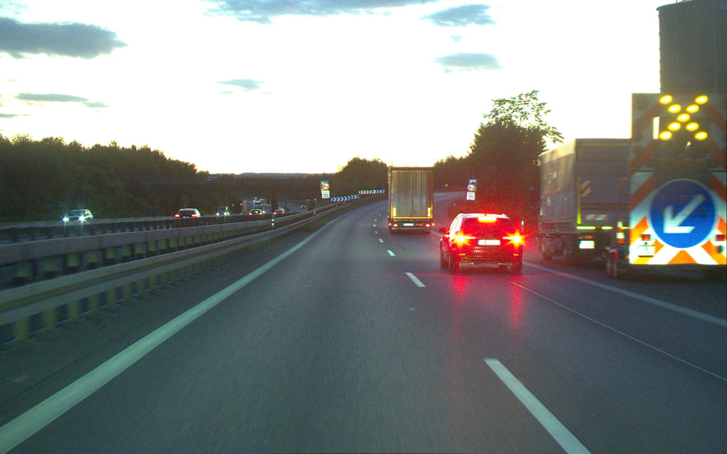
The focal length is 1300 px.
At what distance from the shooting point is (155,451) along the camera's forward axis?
26.8 feet

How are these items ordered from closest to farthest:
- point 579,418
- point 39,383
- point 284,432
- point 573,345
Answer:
point 284,432
point 579,418
point 39,383
point 573,345

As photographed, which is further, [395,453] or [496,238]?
[496,238]

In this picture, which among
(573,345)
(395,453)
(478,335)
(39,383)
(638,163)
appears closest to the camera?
(395,453)

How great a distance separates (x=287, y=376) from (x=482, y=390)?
1.88 metres

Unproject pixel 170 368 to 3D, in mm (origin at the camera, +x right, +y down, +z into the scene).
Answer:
(-1800, 1375, 12280)

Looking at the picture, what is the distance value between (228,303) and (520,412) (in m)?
11.0

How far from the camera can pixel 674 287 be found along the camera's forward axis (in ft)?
83.5

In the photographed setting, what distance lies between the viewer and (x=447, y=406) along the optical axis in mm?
10115

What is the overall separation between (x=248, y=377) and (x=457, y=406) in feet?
7.89

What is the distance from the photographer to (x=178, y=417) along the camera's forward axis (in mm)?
9481

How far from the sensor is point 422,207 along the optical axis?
2987 inches

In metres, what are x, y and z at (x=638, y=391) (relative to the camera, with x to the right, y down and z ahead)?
(2.35, 1.42, 10.99)

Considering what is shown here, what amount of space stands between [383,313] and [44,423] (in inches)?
393

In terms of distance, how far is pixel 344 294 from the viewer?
22.8 m

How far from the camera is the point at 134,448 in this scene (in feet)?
27.1

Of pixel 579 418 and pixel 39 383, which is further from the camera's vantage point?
pixel 39 383

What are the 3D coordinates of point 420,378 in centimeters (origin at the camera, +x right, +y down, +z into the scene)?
(54, 141, 1180)

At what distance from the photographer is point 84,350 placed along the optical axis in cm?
1380

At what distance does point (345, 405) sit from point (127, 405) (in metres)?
1.70

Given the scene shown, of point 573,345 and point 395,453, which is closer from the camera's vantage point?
point 395,453

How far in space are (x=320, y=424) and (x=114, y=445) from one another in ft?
5.15

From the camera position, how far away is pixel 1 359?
12.8 m
